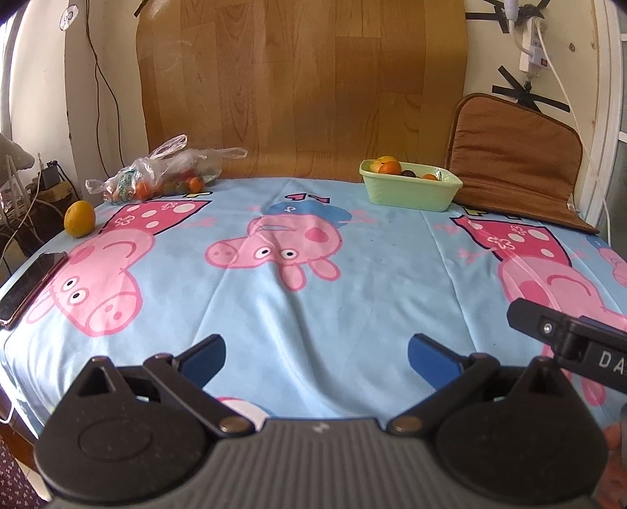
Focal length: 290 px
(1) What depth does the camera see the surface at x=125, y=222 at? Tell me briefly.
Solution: I'd estimate 0.417m.
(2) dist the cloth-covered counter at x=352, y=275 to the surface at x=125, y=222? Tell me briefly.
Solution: Approximately 0.399m.
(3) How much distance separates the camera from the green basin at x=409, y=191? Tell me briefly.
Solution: 0.431m.
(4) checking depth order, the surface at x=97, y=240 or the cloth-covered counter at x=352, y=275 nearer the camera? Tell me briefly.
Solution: It looks like the cloth-covered counter at x=352, y=275 is nearer.
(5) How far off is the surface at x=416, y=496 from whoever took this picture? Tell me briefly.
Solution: Looks like 0.037m.
